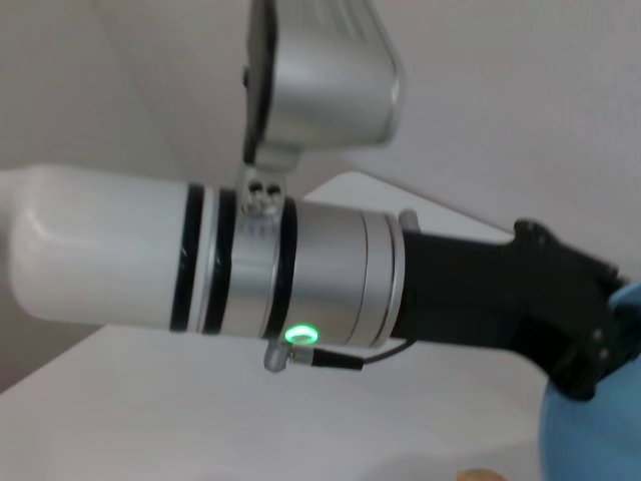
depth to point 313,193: 75.4 cm
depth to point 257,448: 47.1 cm
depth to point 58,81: 104.9 cm
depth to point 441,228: 62.1 cm
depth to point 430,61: 52.5 cm
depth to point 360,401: 47.5 cm
